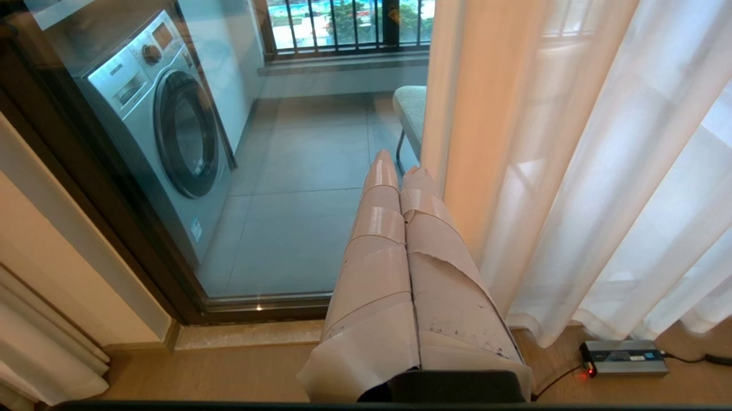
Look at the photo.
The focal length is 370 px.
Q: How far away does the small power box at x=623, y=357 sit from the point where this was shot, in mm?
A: It's about 1167 millimetres away.
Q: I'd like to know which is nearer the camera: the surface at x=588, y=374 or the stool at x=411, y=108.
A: The stool at x=411, y=108 is in front.
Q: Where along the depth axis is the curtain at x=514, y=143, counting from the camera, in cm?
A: 66 centimetres, roughly.
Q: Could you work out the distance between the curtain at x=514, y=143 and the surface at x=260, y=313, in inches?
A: About 41 inches apart.
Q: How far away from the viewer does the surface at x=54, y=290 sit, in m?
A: I'd estimate 1.02 metres.
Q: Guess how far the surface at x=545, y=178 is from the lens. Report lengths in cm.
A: Roughly 68 centimetres from the viewpoint.
